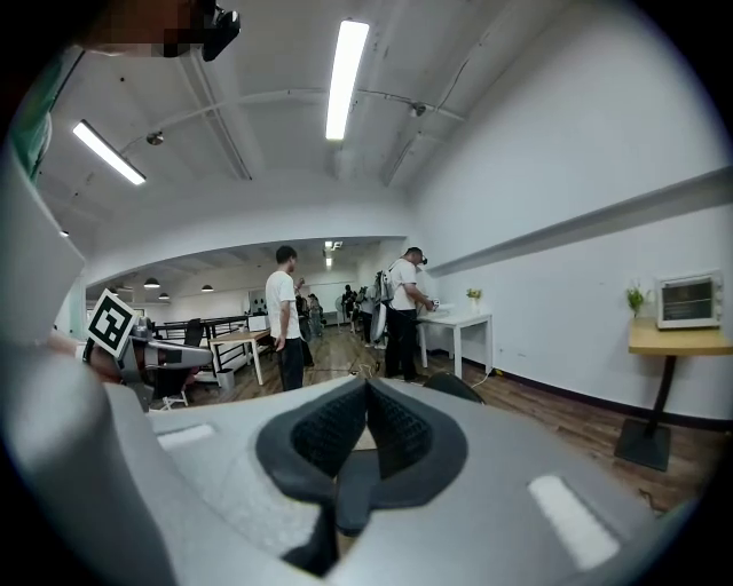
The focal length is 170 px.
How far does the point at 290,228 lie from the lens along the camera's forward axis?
8.391 ft

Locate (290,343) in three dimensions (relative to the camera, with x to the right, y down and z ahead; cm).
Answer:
(-78.0, 51.9, 160.7)

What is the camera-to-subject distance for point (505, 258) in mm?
1534

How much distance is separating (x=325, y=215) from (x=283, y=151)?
4.136ft

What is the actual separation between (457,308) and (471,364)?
83.6cm

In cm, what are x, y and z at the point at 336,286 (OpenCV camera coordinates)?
(-118.2, -20.3, 628.2)

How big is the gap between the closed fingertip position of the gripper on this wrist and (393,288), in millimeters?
1916

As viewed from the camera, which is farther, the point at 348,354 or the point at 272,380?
the point at 348,354

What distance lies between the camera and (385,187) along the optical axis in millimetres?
2970

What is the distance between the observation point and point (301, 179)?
2.619 m

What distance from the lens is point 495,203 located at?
4.685 feet

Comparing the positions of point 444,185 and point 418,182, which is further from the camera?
point 418,182

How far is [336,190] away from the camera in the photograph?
9.035 ft

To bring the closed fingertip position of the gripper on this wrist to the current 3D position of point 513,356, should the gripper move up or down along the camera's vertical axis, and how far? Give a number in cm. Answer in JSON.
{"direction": "down", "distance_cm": 65.4}

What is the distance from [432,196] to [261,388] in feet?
12.575

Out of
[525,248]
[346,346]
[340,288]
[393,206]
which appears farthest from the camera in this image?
[340,288]

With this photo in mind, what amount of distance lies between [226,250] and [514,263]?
4.027m

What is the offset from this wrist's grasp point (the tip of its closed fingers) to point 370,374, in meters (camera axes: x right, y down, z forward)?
(0.040, 1.169, 2.299)

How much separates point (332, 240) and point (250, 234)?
4.540ft

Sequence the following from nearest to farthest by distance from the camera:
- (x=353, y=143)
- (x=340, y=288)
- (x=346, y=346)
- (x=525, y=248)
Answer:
1. (x=525, y=248)
2. (x=353, y=143)
3. (x=346, y=346)
4. (x=340, y=288)

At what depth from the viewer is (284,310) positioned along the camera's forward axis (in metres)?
1.475

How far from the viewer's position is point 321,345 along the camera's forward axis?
459.3 cm

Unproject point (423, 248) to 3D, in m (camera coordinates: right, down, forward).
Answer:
(0.960, -0.758, 2.894)

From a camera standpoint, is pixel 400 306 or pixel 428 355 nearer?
pixel 400 306

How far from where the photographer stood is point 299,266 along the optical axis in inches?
236.06

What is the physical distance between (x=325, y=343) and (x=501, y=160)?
5.111 meters

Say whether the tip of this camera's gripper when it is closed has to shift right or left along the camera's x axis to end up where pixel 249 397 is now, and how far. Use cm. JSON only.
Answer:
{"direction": "left", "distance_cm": 154.7}
